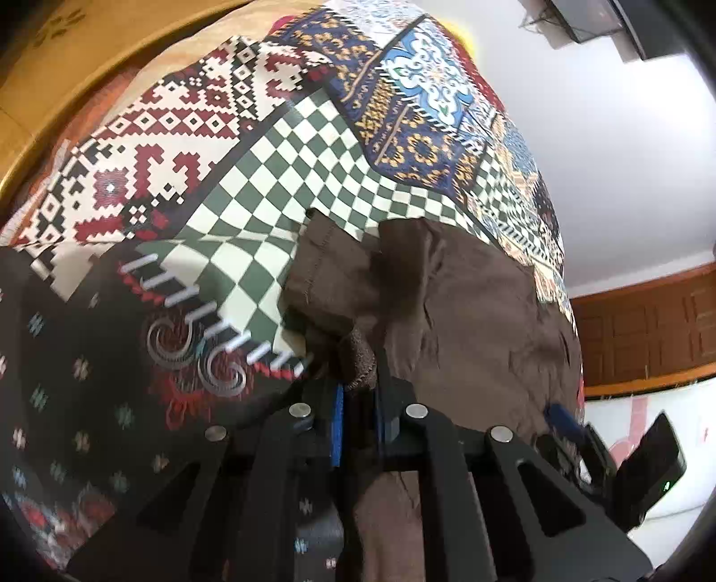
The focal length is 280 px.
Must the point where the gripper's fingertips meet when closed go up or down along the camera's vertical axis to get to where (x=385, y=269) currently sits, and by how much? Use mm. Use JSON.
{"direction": "up", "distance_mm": 45}

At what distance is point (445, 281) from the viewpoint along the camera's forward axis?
0.575 feet

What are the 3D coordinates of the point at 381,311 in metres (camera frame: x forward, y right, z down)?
(0.144, 0.011, 0.013)

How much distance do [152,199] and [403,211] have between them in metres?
0.184

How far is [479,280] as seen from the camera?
18.9 cm

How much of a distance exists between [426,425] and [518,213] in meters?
0.396

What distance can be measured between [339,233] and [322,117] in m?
0.105

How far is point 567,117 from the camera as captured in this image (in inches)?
31.83

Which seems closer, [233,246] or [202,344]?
[202,344]

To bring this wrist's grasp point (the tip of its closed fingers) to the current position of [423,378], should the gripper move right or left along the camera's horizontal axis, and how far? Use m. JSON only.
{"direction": "right", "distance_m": 0.035}

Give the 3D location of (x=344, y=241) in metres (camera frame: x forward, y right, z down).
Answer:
(0.153, -0.009, -0.026)

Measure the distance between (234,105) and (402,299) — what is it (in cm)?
15.7

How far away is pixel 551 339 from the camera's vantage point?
219mm

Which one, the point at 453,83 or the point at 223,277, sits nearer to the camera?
the point at 223,277

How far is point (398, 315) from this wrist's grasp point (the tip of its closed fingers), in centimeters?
3.1

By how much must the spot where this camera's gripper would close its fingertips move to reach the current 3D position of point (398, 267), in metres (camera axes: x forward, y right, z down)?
(0.028, 0.023, -0.047)

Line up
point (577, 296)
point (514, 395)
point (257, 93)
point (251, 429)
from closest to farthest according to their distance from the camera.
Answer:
point (251, 429), point (257, 93), point (514, 395), point (577, 296)

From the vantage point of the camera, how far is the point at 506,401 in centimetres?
16.6

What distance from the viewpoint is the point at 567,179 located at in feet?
3.608

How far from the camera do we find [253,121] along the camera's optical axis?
142mm

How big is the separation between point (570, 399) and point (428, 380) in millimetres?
248

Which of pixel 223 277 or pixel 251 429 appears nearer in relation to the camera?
pixel 251 429

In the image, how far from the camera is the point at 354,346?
4.26 inches

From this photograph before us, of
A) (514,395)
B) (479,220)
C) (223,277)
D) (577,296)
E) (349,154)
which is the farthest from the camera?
(577,296)

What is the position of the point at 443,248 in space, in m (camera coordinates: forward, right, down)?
(0.183, 0.058, -0.027)

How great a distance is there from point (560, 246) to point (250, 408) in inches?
26.70

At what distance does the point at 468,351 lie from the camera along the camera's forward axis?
0.167 meters
